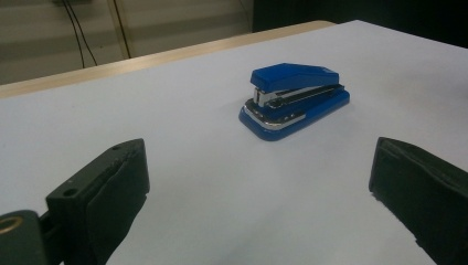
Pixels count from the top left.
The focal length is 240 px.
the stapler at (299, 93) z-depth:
25.2 centimetres
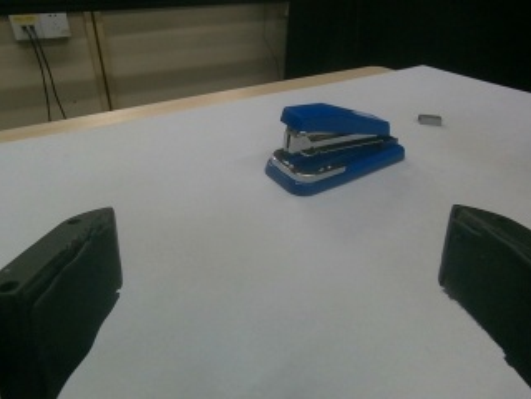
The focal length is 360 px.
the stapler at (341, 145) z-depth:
31.1 centimetres
